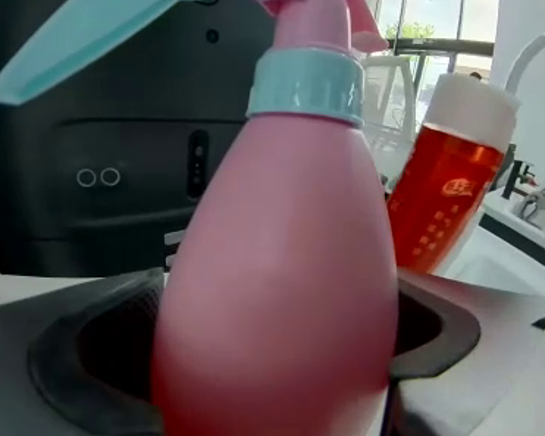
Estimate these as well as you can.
Query: Point to the pink spray bottle.
Result: [276, 309]
Query: Could you figure out which of the red bottle at [453, 184] and the surface at [171, 63] is farther away?
Result: the surface at [171, 63]
Query: What depth does the camera see the surface at [85, 253] at? Roughly is fine.
Result: 234mm
